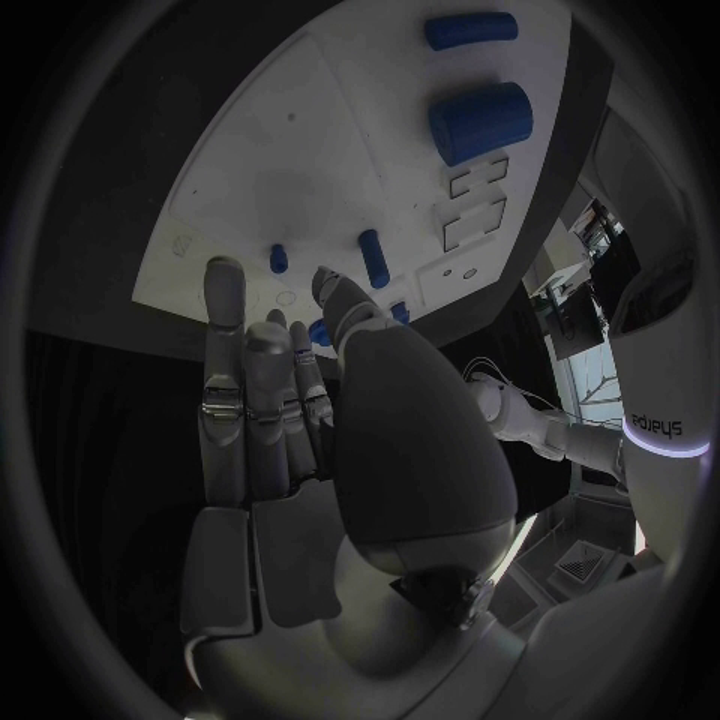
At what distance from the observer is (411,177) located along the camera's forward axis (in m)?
0.121

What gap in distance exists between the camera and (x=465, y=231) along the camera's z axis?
16.3cm

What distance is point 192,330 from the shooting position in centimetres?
19.6

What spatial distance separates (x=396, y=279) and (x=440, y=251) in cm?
5.9

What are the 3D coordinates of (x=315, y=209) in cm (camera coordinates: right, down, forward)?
(-2.6, -7.9, 11.9)

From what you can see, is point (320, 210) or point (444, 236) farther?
point (444, 236)

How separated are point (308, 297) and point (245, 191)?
0.127 m

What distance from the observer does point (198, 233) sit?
4.00 inches

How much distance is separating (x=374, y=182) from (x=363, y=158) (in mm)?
18

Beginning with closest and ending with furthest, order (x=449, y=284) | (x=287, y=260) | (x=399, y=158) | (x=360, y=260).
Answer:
(x=399, y=158), (x=287, y=260), (x=360, y=260), (x=449, y=284)

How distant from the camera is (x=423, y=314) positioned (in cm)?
36.7

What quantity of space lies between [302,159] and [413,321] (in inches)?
13.40

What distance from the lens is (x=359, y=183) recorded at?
4.38 inches

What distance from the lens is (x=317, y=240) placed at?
144 millimetres

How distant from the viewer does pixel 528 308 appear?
3.818 ft

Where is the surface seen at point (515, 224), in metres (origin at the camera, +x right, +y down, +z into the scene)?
(0.205, -0.138, 0.188)

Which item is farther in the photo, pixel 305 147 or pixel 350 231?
pixel 350 231

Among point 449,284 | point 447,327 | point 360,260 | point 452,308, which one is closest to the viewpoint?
point 360,260

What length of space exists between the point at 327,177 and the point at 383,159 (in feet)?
0.124

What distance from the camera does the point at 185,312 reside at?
165 mm

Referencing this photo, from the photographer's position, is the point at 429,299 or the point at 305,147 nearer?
the point at 305,147

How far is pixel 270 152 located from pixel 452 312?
1.413 ft

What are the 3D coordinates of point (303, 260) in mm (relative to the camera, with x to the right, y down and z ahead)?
(-42, -65, 158)
